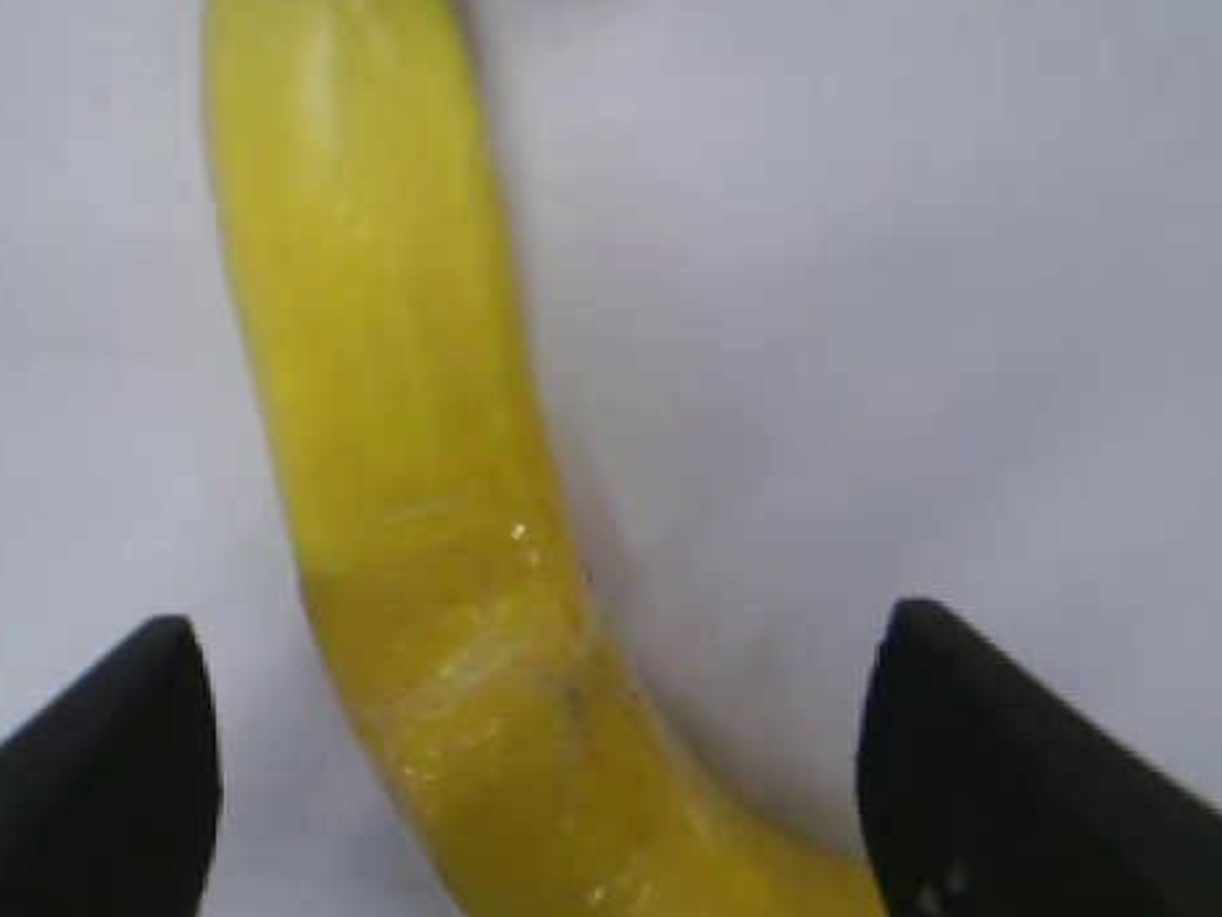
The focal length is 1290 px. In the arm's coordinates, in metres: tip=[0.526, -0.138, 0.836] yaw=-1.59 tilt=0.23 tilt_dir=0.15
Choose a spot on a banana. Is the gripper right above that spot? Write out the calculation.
Banana: pixel (451, 581)
Going straight down, the gripper lands at: (549, 665)
Error right in the picture ≈ -0.010 m
Error up in the picture ≈ 0.010 m
Picture right, in the arm's axes = (cos(yaw), sin(yaw)) = (cos(-1.59), sin(-1.59)) = (-0.019, -1.000)
Picture up, in the arm's axes = (-sin(yaw), cos(yaw)) = (1.000, -0.019)
Move = error right * picture right + error up * picture up = -0.010 * (-0.019, -1.000) + 0.010 * (1.000, -0.019) = (0.010, 0.010) m
New position = tip + move = (0.526, -0.138) + (0.010, 0.010) = (0.536, -0.128) m
Distance to move = sqrt(0.010^2 + 0.010^2) = 0.014 m
Lined up (within 0.02 m)? 0.014 < 0.02, so yes
